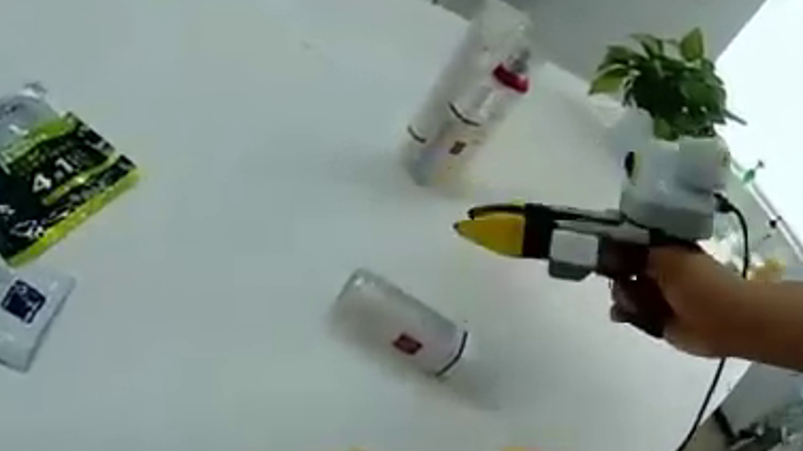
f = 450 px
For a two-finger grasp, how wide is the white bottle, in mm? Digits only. 33
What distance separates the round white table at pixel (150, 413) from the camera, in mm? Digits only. 175
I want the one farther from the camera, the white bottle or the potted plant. potted plant
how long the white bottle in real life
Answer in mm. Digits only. 84
